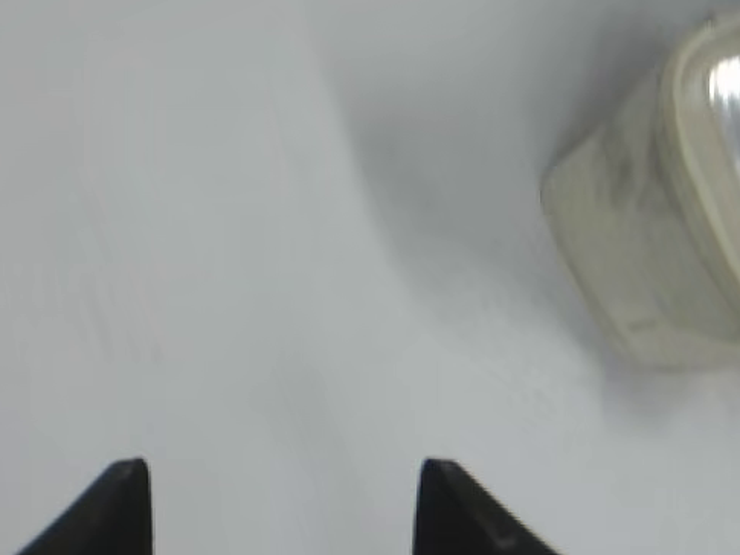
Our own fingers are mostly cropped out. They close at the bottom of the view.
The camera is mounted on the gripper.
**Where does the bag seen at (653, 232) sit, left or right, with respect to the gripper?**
The bag seen at (653, 232)? right.

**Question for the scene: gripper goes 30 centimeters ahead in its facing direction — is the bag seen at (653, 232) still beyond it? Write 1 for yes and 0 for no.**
0

